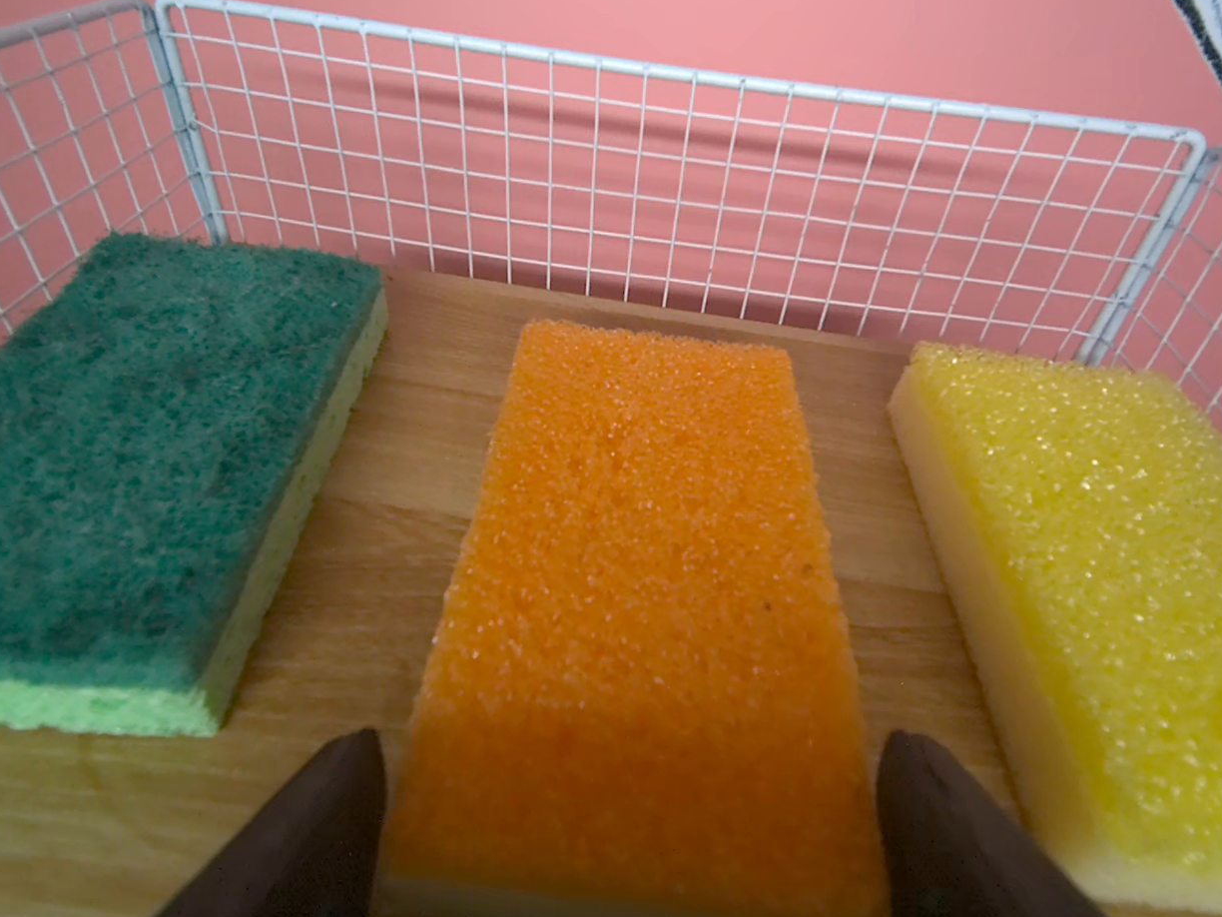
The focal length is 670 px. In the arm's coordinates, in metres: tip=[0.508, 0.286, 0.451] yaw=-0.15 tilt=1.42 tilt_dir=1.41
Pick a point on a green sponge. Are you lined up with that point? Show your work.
Green sponge: pixel (37, 574)
Where the gripper would land if lowered straight down: (618, 774)
Gap right in the picture ~ -0.091 m
Gap up in the picture ~ 0.023 m
Picture right, in the arm's axes = (cos(yaw), sin(yaw)) = (cos(-0.15), sin(-0.15)) = (0.989, -0.149)
Picture up, in the arm's axes = (-sin(yaw), cos(yaw)) = (0.149, 0.989)
Move = gap right * picture right + gap up * picture up = -0.091 * (0.989, -0.149) + 0.023 * (0.149, 0.989) = (-0.087, 0.036) m
Goal = tip + move = (0.508, 0.286) + (-0.087, 0.036) = (0.421, 0.322) m
Distance to move = sqrt((-0.087)**2 + 0.036**2) = 0.094 m
Lined up (within 0.02 m)? 0.094 >= 0.02, so no
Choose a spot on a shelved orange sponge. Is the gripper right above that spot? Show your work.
Shelved orange sponge: pixel (636, 790)
Where the gripper would land if lowered straight down: (618, 774)
Gap right in the picture ~ 0.003 m
Gap up in the picture ~ -0.004 m
Picture right, in the arm's axes = (cos(yaw), sin(yaw)) = (cos(-0.15), sin(-0.15)) = (0.989, -0.149)
Picture up, in the arm's axes = (-sin(yaw), cos(yaw)) = (0.149, 0.989)
Move = gap right * picture right + gap up * picture up = 0.003 * (0.989, -0.149) + (-0.004) * (0.149, 0.989) = (0.002, -0.004) m
Goal = tip + move = (0.508, 0.286) + (0.002, -0.004) = (0.510, 0.282) m
Distance to move = sqrt(0.002**2 + (-0.004)**2) = 0.004 m
Lined up (within 0.02 m)? 0.004 < 0.02, so yes
